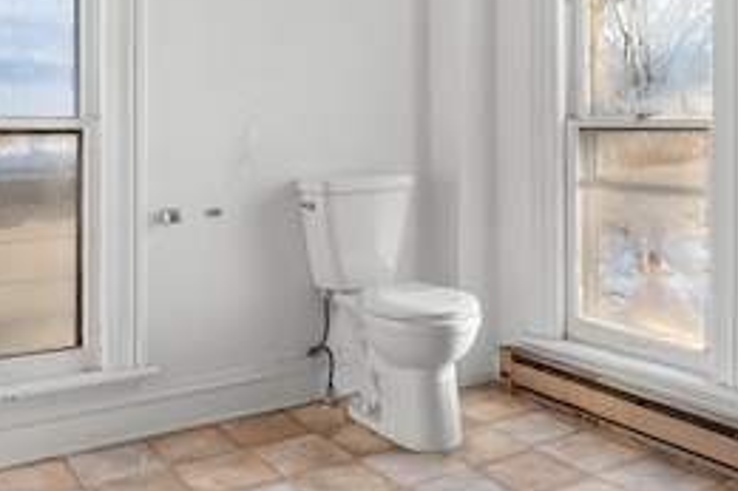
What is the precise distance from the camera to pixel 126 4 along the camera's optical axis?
277 centimetres

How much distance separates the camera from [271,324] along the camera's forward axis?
127 inches

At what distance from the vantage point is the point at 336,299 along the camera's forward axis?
3212mm

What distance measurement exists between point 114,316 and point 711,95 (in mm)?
1997

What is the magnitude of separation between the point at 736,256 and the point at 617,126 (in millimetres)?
652

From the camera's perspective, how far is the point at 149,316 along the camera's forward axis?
297 centimetres

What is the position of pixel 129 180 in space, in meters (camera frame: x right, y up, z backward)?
(-0.77, 0.22, -2.86)

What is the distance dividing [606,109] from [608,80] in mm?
101

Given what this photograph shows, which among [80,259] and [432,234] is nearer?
[80,259]

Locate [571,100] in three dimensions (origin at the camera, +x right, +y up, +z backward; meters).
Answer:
(0.75, 0.54, -3.18)

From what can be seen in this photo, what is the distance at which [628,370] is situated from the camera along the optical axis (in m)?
2.99

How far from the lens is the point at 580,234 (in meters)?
3.24

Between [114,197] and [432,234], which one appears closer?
[114,197]

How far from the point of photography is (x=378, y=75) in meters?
3.33

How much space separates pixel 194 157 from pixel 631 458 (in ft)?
5.52

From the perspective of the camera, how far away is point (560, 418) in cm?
314

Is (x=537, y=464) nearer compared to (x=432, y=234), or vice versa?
(x=537, y=464)

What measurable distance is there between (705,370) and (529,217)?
0.86 m

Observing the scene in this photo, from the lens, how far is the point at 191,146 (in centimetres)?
297

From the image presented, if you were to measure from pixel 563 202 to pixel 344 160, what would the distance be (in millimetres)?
822

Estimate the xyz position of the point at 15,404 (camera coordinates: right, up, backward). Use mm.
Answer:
(-1060, -457, -2804)
